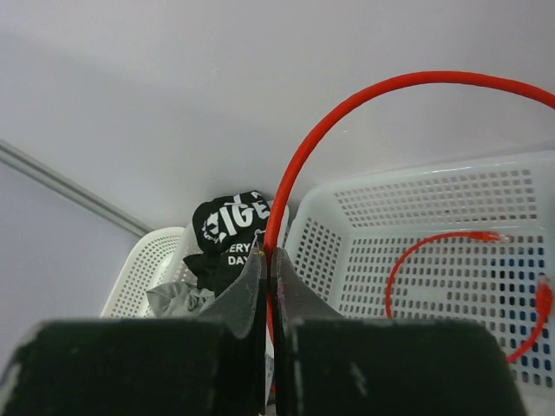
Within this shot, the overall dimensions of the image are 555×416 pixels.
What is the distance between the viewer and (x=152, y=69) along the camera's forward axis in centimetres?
40.8

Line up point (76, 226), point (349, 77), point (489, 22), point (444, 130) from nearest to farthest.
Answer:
point (489, 22) → point (349, 77) → point (444, 130) → point (76, 226)

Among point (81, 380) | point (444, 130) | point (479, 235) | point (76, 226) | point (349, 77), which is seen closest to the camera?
point (81, 380)

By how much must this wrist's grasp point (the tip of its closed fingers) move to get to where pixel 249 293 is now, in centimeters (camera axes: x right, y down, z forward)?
(-0.5, 0.3, -5.6)

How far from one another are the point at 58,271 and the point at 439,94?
30.13 inches

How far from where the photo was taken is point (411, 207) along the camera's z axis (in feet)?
1.574

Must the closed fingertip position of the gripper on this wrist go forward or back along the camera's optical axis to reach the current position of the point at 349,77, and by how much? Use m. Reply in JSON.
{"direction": "forward", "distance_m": 0.209}

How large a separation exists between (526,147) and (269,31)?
314 millimetres

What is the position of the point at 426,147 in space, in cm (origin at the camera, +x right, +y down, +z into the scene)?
(18.7, -7.6, 41.9)

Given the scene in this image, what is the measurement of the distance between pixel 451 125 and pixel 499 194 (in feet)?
0.354

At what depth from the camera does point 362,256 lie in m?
0.537

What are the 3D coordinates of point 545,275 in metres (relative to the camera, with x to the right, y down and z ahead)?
(0.301, 0.075, 0.376)

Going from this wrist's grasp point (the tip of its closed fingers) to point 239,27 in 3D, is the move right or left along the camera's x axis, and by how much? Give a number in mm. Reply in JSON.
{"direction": "left", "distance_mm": 34}

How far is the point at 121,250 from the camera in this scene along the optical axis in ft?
2.703

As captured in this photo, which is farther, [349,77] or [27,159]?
[27,159]

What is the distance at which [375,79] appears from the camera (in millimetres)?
352

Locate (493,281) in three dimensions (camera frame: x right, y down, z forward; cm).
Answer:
(26.4, 8.8, 40.6)

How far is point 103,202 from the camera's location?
0.773 m

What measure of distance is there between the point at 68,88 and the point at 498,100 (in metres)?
0.537

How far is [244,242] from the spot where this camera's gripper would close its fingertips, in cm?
36.7

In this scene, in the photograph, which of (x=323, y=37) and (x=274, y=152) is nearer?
(x=323, y=37)

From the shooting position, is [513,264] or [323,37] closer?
[323,37]

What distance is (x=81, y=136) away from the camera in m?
0.567

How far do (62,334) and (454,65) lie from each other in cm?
37.6

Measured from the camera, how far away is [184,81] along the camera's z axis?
0.414m

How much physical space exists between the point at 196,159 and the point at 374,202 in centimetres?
28.9

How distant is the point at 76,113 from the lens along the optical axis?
0.516 m
